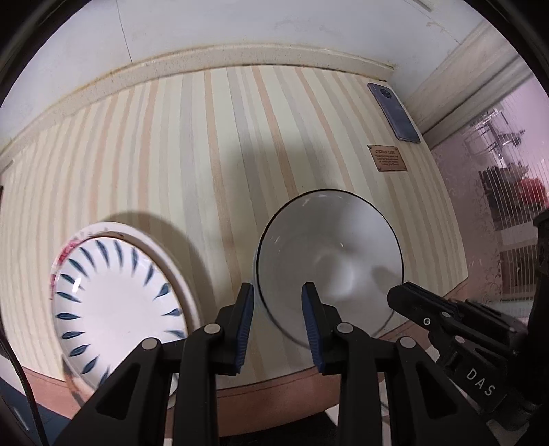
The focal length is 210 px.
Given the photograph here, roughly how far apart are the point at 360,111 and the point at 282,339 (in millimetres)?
380

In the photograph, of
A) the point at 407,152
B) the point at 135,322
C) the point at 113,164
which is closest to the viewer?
the point at 135,322

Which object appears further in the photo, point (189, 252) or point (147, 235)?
point (189, 252)

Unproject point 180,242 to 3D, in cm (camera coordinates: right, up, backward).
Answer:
(-10.5, -1.1, -21.4)

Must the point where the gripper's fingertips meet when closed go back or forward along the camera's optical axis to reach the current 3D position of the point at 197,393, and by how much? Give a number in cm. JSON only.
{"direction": "back", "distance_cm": 8.7}

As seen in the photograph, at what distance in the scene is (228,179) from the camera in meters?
0.238

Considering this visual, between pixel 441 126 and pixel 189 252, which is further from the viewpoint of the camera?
pixel 441 126

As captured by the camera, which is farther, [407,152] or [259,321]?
[407,152]

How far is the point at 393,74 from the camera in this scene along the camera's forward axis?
13.26 inches

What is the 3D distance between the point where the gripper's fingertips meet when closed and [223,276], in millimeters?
104

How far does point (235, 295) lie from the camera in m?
0.215

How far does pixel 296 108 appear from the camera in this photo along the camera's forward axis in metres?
0.281

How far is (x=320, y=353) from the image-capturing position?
68 millimetres

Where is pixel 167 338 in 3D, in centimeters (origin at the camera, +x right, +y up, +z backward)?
(-10.6, -10.3, -16.6)

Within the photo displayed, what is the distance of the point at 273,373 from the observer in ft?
0.664

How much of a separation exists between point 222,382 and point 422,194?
1.356 ft

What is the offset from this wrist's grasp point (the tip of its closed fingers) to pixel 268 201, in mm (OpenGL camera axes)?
(-9, 70, -112)

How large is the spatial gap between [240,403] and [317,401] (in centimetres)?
9.8

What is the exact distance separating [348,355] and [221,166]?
23.6cm

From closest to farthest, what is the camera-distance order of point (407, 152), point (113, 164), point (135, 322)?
point (135, 322)
point (113, 164)
point (407, 152)

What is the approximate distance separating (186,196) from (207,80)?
211mm

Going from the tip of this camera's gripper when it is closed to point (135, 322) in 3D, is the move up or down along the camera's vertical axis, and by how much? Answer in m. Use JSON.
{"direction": "down", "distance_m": 0.060}

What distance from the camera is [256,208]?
0.239 m

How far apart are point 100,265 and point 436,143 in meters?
0.683

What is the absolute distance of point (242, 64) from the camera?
283mm

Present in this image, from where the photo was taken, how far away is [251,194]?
0.241 meters

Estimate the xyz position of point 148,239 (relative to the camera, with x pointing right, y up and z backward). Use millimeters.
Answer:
(-119, -7, -170)
